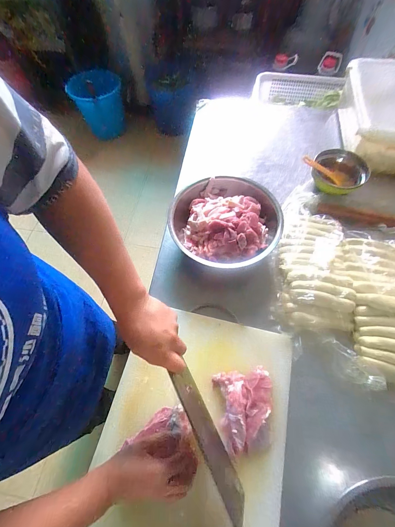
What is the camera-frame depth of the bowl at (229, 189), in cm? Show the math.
Edges: (167, 222), (283, 222)
Physical span across the view: about 27.9 cm
Span in pixels = 283 - 167 = 116 px
Focal length: about 240 px
Depth = focal length * physical span / span in pixels = 240 * 27.9 / 116 = 57.7 cm
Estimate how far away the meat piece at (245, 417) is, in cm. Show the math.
Edges: (236, 371), (236, 456)
Physical span across the view: about 14.8 cm
Span in pixels = 456 - 371 = 85 px
Depth = focal length * physical span / span in pixels = 240 * 14.8 / 85 = 41.8 cm
